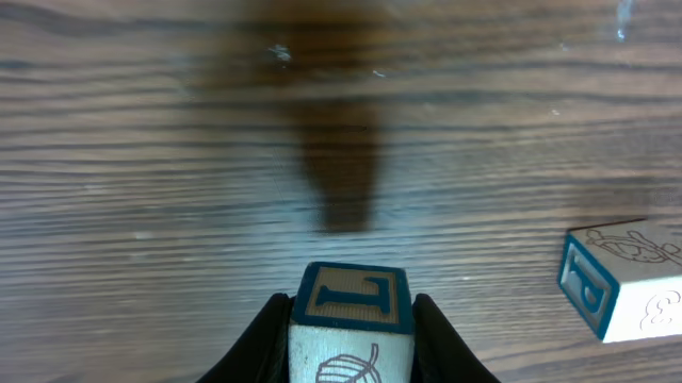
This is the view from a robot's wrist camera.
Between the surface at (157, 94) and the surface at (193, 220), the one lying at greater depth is the surface at (193, 220).
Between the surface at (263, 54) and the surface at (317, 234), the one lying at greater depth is the surface at (317, 234).
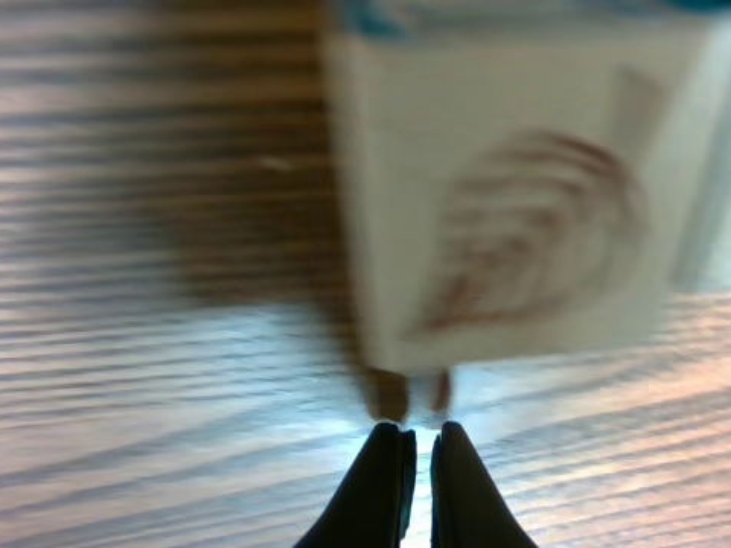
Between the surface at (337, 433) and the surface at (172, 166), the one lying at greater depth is the surface at (337, 433).
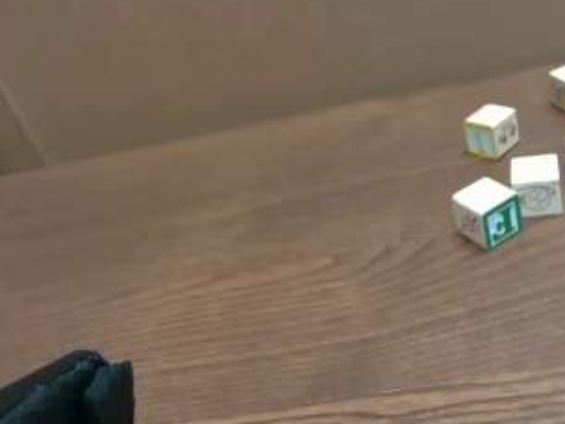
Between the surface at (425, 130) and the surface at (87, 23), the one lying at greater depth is the surface at (87, 23).
